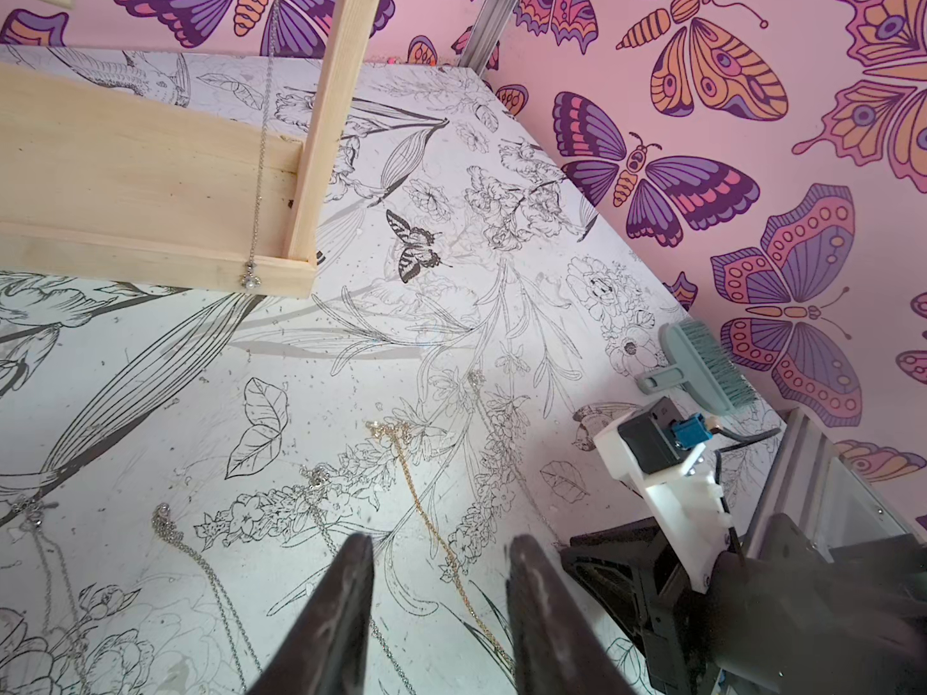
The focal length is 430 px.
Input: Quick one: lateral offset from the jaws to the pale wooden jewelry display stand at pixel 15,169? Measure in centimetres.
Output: left 31.0 centimetres
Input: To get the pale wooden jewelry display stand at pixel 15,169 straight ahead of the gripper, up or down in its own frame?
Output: up
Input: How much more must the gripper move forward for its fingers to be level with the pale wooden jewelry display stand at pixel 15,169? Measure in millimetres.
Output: around 260 millimetres
